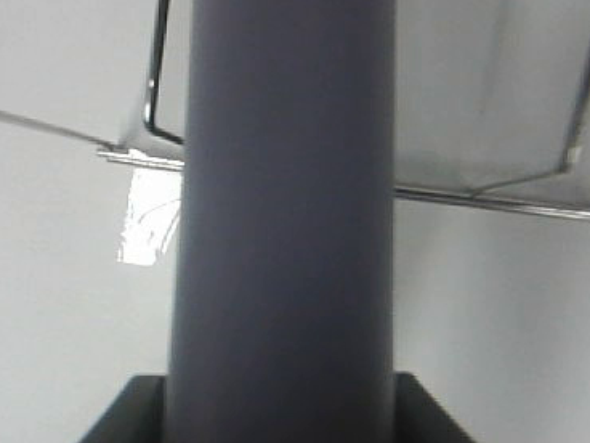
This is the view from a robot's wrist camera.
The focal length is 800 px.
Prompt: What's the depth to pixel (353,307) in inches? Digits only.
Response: 3.7

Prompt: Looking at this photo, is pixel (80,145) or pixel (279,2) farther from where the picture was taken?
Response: pixel (80,145)

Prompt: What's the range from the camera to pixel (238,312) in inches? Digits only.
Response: 3.6

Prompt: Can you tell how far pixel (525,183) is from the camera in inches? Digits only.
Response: 9.6

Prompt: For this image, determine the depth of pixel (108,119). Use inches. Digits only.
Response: 9.9

